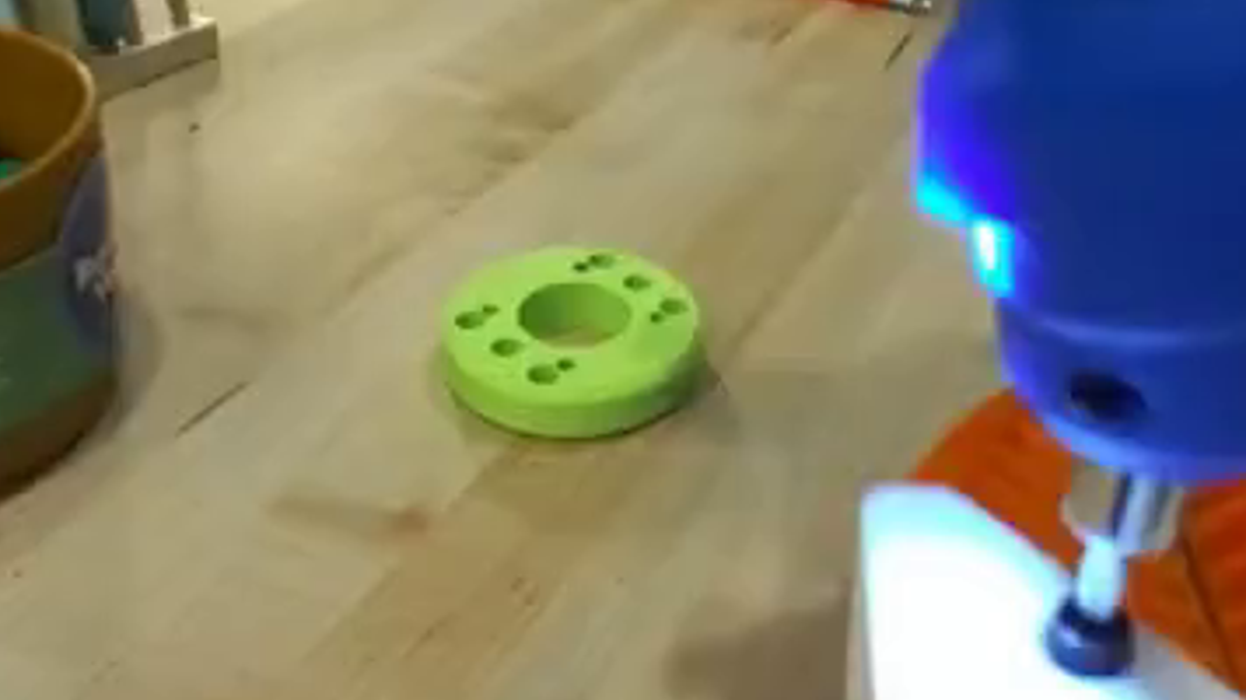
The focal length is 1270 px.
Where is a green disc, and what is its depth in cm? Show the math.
Pixel: (575, 323)
Edge pixels: (442, 343), (698, 343)
Size in pixels = 698 - 442 = 256 px
Real size ≈ 8.3 cm
Depth = focal length * real size / size in pixels = 1270 * 8.3 / 256 = 41.2 cm
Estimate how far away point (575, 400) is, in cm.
40.0
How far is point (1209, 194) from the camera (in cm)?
10.8
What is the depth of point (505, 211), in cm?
51.6
